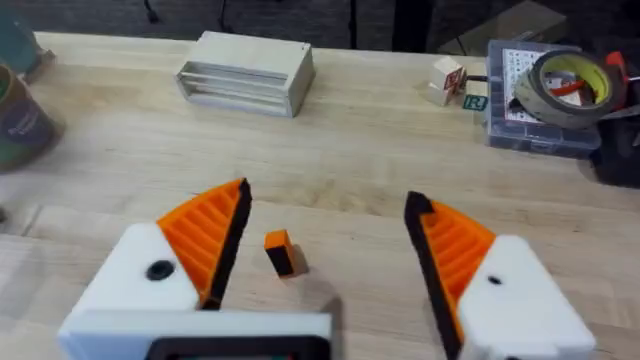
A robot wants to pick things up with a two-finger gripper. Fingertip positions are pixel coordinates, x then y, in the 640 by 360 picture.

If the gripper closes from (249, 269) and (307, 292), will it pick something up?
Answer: No

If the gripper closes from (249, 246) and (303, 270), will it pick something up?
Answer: Yes

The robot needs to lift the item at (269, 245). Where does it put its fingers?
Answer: [[259, 253], [299, 246]]

